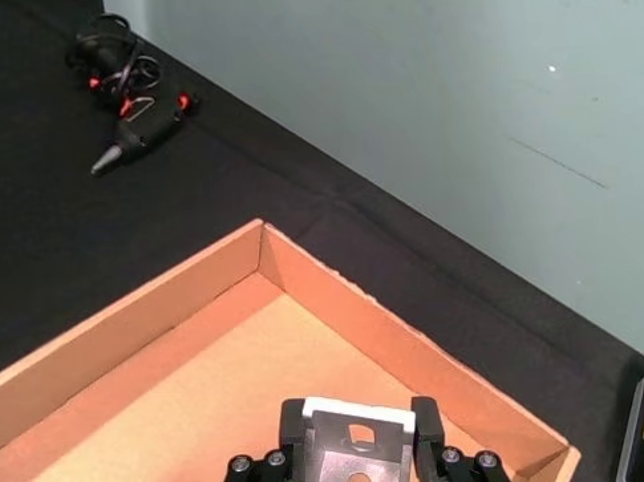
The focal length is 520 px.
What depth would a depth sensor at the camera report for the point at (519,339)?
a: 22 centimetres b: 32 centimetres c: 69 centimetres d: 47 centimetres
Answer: b
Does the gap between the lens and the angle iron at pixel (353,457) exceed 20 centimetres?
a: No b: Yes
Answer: a
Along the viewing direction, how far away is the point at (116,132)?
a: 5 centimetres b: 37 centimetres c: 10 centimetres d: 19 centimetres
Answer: b
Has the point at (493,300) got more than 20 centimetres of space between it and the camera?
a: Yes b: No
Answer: a
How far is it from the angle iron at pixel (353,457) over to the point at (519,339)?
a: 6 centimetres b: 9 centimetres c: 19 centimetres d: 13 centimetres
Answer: c
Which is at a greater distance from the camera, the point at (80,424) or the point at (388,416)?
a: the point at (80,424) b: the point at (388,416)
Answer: a
